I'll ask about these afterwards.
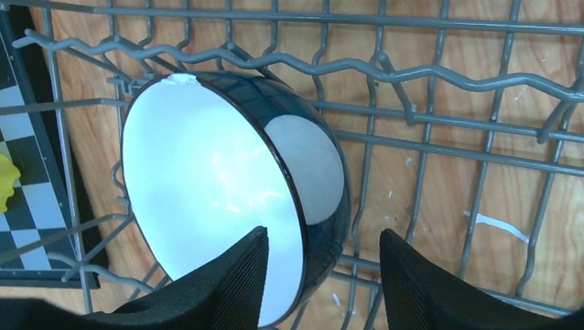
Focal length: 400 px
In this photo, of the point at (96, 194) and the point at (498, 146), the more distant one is the point at (96, 194).
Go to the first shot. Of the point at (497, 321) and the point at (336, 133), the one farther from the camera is the point at (336, 133).
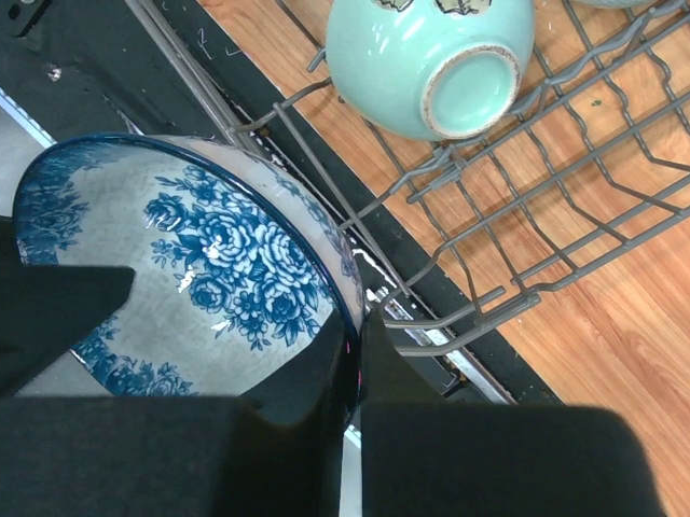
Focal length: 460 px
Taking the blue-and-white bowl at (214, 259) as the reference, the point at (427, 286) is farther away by 7.0 inches.
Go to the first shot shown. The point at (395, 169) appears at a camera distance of 8.2 inches.
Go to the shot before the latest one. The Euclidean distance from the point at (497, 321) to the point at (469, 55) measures 5.9 inches.
